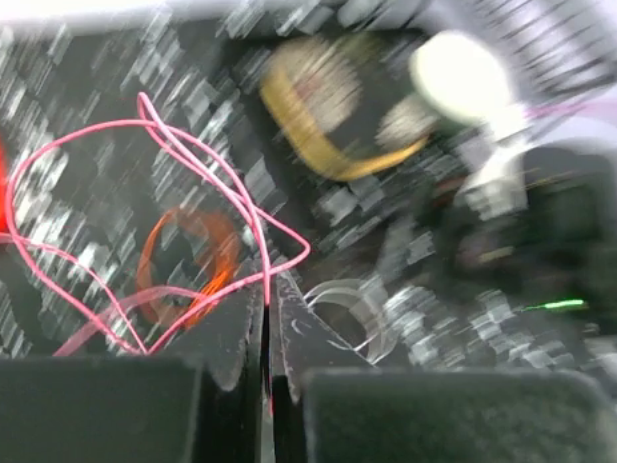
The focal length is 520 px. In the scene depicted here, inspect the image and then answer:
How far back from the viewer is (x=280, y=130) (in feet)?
2.254

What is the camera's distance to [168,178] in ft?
1.986

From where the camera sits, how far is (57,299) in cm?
50.2

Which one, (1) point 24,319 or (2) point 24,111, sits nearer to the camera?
(1) point 24,319

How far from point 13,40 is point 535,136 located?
2.357 ft

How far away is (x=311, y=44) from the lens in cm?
72.5

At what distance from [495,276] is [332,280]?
262 millimetres

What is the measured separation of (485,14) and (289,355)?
818 mm

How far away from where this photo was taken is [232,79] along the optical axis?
0.690 metres

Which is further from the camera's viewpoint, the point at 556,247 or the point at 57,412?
the point at 556,247

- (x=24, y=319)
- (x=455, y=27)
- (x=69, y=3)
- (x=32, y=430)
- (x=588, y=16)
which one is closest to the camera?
(x=32, y=430)

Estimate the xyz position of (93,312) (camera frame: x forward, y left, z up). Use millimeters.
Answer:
(511, 215, -82)

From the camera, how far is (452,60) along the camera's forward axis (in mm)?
734

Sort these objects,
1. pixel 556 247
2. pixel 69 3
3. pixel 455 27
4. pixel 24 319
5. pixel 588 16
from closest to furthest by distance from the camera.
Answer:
pixel 556 247 → pixel 24 319 → pixel 69 3 → pixel 588 16 → pixel 455 27

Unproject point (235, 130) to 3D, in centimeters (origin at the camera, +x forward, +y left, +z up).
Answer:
(67.0, 9.6, 13.2)

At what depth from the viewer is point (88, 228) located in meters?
0.543

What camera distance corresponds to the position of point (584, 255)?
0.337 metres

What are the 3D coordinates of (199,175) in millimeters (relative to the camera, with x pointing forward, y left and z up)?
(623, 133, 68)

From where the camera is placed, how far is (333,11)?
851 millimetres

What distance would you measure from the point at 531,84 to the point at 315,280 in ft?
1.397

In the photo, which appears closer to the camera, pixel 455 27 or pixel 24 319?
pixel 24 319

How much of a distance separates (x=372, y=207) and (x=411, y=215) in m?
0.265

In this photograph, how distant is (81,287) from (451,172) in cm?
52.3
